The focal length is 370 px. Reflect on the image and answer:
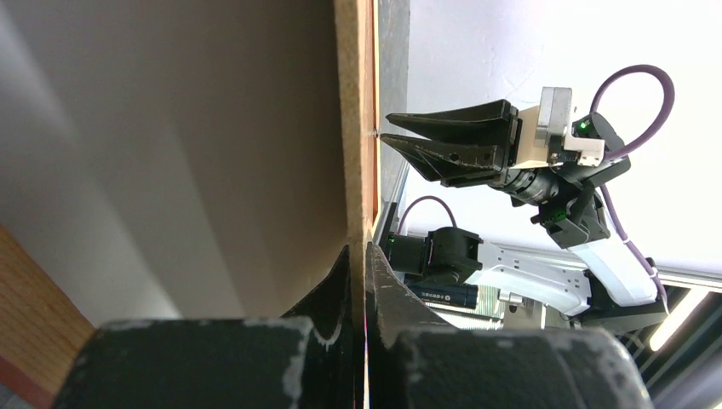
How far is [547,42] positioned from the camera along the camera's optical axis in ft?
2.111

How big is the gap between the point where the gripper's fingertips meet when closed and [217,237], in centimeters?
6.8

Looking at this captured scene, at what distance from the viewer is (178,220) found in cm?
14.0

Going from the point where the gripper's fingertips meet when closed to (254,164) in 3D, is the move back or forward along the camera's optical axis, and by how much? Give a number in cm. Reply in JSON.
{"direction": "forward", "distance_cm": 4.0}

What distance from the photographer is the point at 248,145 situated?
0.596ft

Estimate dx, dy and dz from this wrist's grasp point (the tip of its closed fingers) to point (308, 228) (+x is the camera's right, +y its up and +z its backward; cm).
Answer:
(-4.2, 0.1, -12.7)

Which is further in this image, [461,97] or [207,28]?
[461,97]

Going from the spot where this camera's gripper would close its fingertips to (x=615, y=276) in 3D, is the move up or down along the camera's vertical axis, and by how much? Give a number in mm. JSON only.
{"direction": "down", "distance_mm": 79}

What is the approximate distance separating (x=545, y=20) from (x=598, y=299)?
0.469m

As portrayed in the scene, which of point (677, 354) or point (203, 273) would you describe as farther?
point (677, 354)

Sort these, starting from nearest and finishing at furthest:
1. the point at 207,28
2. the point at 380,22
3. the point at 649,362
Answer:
the point at 207,28 → the point at 380,22 → the point at 649,362

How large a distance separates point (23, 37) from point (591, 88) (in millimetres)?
788

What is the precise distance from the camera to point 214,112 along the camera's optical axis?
15.3 cm

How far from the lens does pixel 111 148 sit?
10.8 cm

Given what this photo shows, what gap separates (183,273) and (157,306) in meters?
0.016

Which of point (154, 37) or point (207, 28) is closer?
point (154, 37)

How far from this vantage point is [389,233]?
633mm

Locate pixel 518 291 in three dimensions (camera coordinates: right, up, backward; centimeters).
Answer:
(24.2, -13.7, -59.1)

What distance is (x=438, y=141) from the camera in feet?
1.233

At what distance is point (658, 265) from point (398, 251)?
0.705 meters

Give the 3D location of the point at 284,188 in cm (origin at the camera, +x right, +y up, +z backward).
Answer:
(-5.1, 1.1, -22.8)

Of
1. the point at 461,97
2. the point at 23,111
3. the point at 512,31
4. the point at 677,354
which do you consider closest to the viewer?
the point at 23,111

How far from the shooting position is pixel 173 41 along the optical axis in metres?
0.126

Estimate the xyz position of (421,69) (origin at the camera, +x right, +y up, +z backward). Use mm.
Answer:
(107, 267, -719)

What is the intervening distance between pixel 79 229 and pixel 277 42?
140mm

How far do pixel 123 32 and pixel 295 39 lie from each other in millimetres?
124

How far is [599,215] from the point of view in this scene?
43.5 cm
